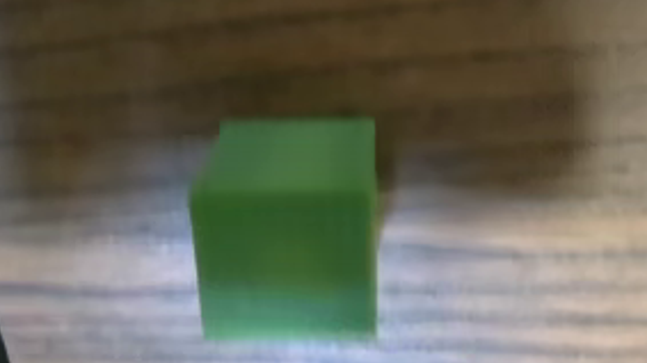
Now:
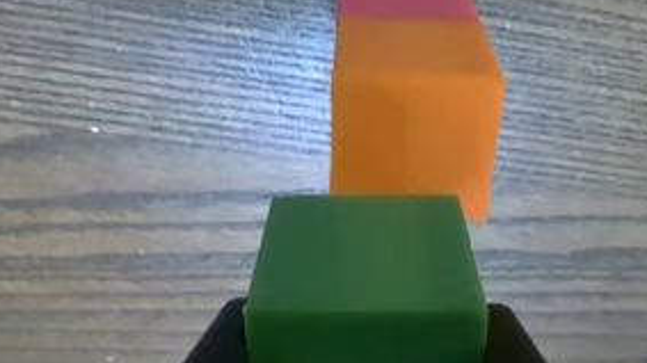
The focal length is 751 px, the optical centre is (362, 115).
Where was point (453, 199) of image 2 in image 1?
moved
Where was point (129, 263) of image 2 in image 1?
out of view
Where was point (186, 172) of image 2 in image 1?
out of view
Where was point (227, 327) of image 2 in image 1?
on the gripper
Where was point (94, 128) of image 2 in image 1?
out of view
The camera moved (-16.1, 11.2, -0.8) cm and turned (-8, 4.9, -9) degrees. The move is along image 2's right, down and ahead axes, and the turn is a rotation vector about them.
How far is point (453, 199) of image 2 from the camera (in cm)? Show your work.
In image 1: it moved, so can't triangulate
Depth ≈ 10.0 cm
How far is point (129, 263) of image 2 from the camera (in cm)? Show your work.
In image 1: out of view, so can't triangulate
Depth ≈ 22.0 cm
